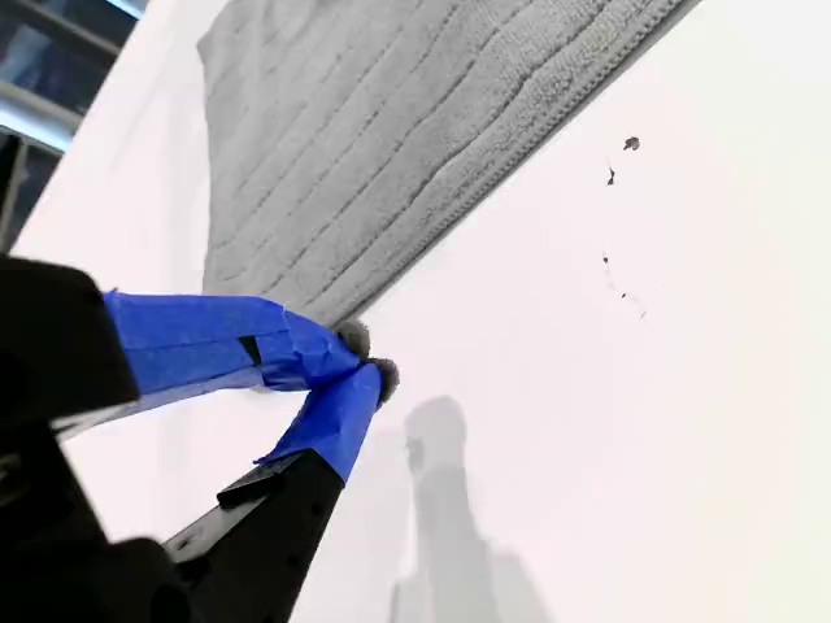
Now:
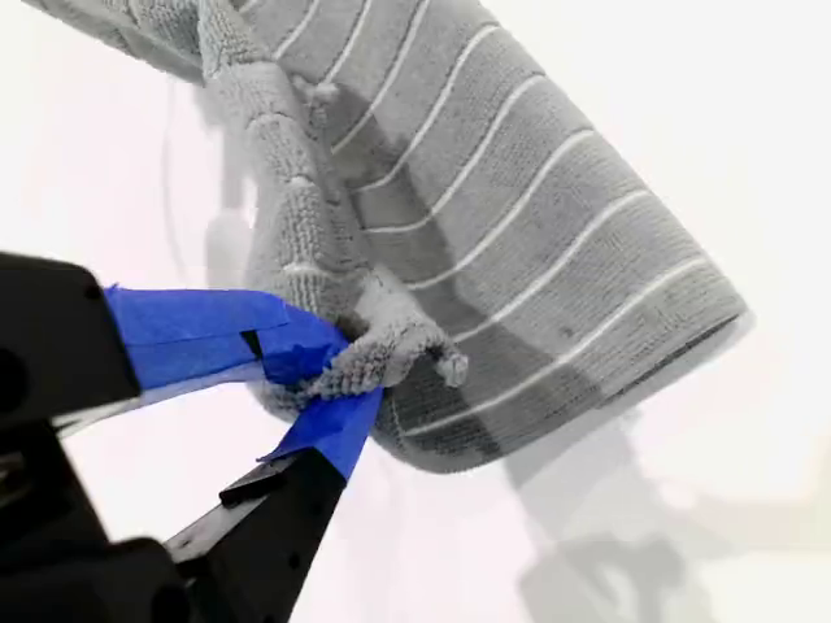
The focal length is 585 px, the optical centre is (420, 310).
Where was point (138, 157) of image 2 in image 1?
[157, 124]
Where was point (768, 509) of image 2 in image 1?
[460, 480]
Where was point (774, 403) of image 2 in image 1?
[493, 354]
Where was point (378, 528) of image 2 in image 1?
[171, 474]
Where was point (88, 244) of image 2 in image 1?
[103, 196]
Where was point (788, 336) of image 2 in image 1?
[520, 282]
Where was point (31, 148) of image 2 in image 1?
[104, 118]
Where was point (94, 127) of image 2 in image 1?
[143, 101]
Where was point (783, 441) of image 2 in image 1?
[490, 400]
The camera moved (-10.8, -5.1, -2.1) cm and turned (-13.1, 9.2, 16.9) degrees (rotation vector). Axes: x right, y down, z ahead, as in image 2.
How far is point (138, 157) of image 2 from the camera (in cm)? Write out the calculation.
Match in image 1: (157, 124)
Lens distortion: small
With the camera's turn undone = (157, 124) rotated by (13.1, -9.2, -16.9) degrees = (-74, 57)
Disparity in x = -74 - 138 = -212 px
Pixels from centre = -74 - 420 = -494 px
Depth = (focal length · move right - pixels from centre · move ahead) / disparity = (585 · (-10.8) - (-494) · (-2.1)) / (-212) = (-6318 - 1037.4) / (-212) = -7355.4 / (-212) = 34.7 cm
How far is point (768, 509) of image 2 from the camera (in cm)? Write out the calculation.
Match in image 1: (460, 480)
Lens distortion: small
With the camera's turn undone = (460, 480) rotated by (13.1, -9.2, -16.9) degrees = (394, 339)
Disparity in x = 394 - 768 = -374 px
Pixels from centre = 394 - 420 = -26 px
Depth = (focal length · move right - pixels from centre · move ahead) / disparity = (585 · (-10.8) - (-26) · (-2.1)) / (-374) = (-6318 - 54.6) / (-374) = -6372.6 / (-374) = 17.0 cm
